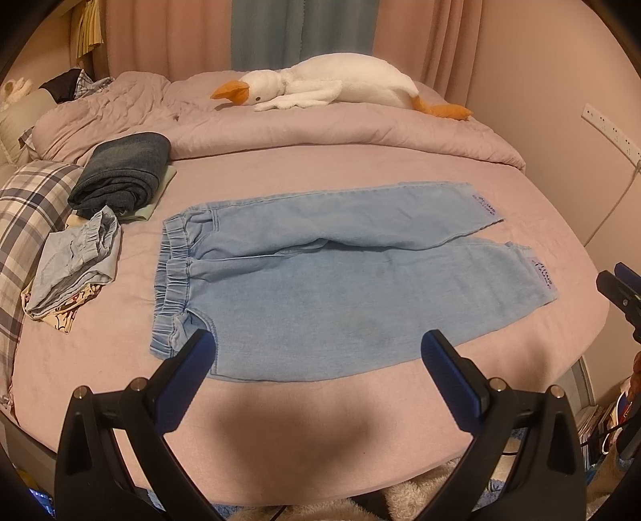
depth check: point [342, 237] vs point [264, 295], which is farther point [342, 237]
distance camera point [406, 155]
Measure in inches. 22.8
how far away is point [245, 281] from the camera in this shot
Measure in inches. 12.2
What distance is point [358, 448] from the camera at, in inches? 7.5
